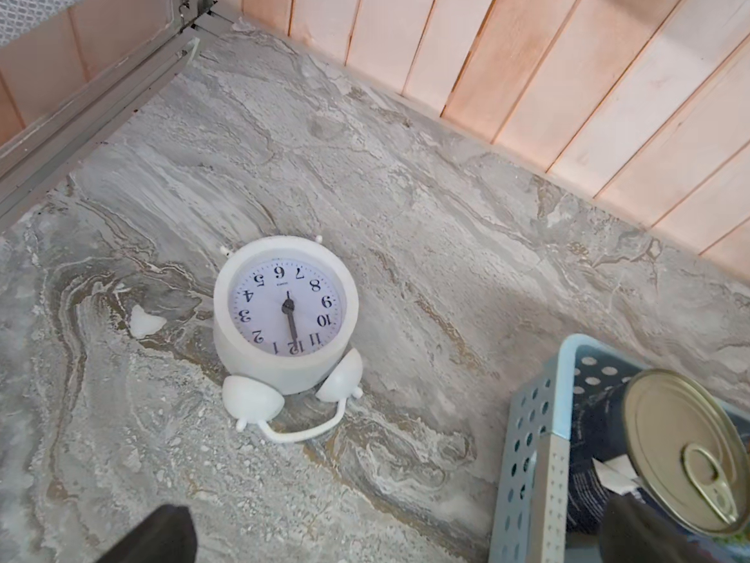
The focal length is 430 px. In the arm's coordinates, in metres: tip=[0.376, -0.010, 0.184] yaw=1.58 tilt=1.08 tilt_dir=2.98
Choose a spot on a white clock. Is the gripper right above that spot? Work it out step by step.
White clock: pixel (286, 289)
Spot straight below the gripper: (297, 552)
Error right in the picture ≈ -0.028 m
Error up in the picture ≈ 0.132 m
Picture right, in the arm's axes = (cos(yaw), sin(yaw)) = (cos(1.58), sin(1.58)) = (-0.009, 1.000)
Picture up, in the arm's axes = (-sin(yaw), cos(yaw)) = (-1.000, -0.009)
Move = error right × picture right + error up × picture up = -0.028 × (-0.009, 1.000) + 0.132 × (-1.000, -0.009) = (-0.132, -0.029) m
New position = tip + move = (0.376, -0.010) + (-0.132, -0.029) = (0.244, -0.039) m
Length of the move = √((-0.132)² + (-0.029)²) = 0.135 m
Lined up (within 0.02 m)? 0.135 ≥ 0.02, so no
